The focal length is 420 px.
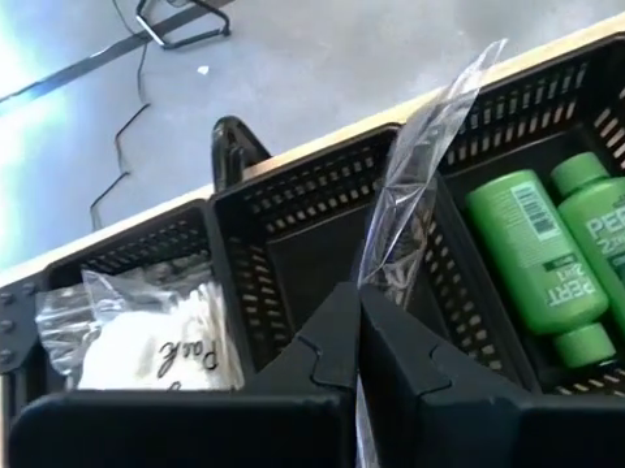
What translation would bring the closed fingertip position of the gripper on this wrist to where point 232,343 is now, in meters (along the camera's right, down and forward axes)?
(-0.050, 0.034, 0.099)

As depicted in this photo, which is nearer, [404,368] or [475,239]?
[404,368]

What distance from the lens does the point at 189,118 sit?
4.668 feet

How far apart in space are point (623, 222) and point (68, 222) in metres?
1.598

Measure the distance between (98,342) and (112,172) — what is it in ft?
4.616

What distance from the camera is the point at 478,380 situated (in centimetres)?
6.0

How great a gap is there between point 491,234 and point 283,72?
1278mm

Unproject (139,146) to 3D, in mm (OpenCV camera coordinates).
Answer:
(-593, -302, 1452)

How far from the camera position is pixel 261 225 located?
25.1 cm

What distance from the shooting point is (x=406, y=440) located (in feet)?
0.212

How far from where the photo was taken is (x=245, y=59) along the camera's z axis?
1430 millimetres

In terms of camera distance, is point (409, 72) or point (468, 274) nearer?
point (468, 274)

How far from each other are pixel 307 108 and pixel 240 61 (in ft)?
1.102

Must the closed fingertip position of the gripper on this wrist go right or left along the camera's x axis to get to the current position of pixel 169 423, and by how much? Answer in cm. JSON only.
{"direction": "left", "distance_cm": 2.3}

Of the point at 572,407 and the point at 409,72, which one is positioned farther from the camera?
the point at 409,72

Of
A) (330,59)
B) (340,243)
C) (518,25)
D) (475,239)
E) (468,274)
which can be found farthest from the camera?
(330,59)

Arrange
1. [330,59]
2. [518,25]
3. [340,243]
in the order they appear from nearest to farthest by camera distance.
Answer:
[340,243]
[518,25]
[330,59]

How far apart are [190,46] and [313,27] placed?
463mm

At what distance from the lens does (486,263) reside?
0.735 ft

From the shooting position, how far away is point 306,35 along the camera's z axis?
1.385 metres

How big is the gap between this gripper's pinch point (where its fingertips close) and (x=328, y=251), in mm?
147

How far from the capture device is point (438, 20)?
125.9 centimetres

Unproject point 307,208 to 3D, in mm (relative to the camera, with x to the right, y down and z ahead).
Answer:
(-3, -15, 252)

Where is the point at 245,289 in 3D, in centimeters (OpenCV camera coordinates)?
(-3.5, 2.9, 21.8)

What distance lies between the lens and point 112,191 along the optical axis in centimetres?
142.8

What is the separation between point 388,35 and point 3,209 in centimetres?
150.6

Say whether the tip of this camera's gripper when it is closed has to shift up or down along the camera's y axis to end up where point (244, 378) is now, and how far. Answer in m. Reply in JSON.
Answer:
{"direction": "down", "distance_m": 0.048}
